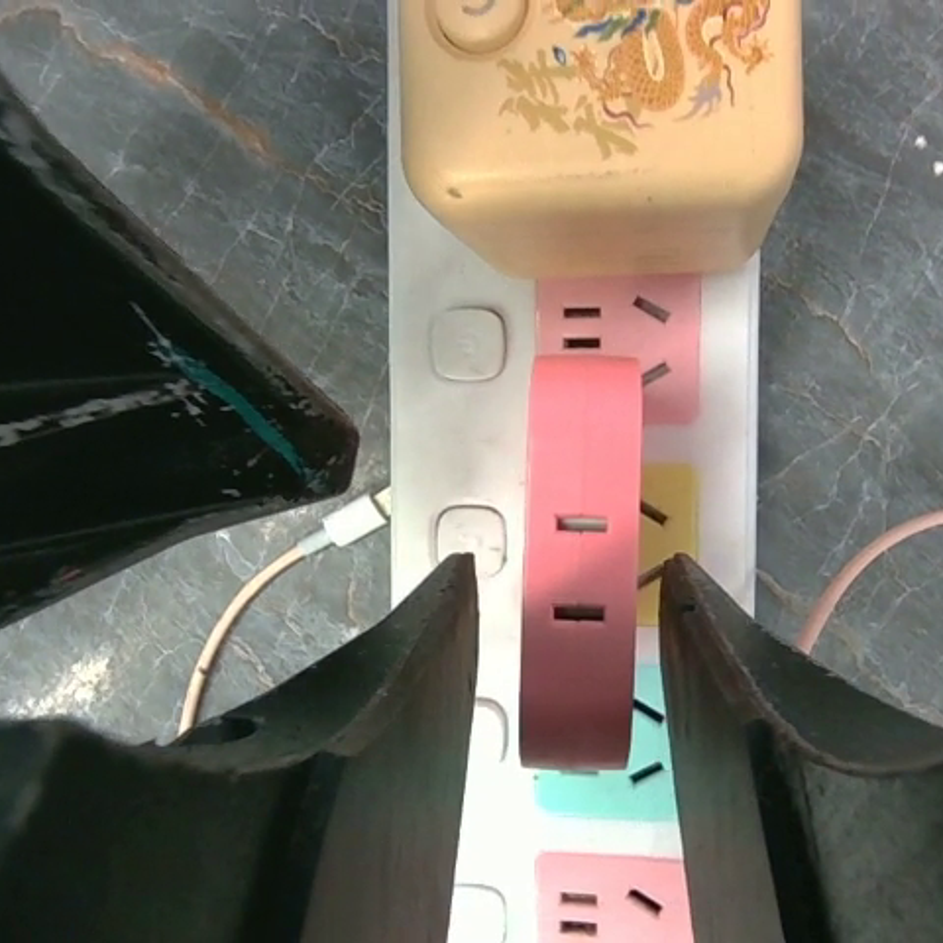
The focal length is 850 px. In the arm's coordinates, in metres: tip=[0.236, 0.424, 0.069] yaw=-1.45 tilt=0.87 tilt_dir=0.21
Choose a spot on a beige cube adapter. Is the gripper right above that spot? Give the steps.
Beige cube adapter: at (602, 112)
Going straight down, the gripper lands at: (568, 569)
Offset right in the image ~ 0.009 m
Offset up in the image ~ 0.066 m
Image right, in the arm's axes = (cos(yaw), sin(yaw)) = (cos(-1.45), sin(-1.45)) = (0.121, -0.993)
Image up, in the arm's axes = (-sin(yaw), cos(yaw)) = (0.993, 0.121)
Move = offset right * image right + offset up * image up = 0.009 * (0.121, -0.993) + 0.066 * (0.993, 0.121) = (0.067, -0.001) m
New position = tip + move = (0.236, 0.424) + (0.067, -0.001) = (0.303, 0.423) m
Length of the move = sqrt(0.067**2 + (-0.001)**2) = 0.067 m
Lined up (within 0.02 m)? 0.067 >= 0.02, so no
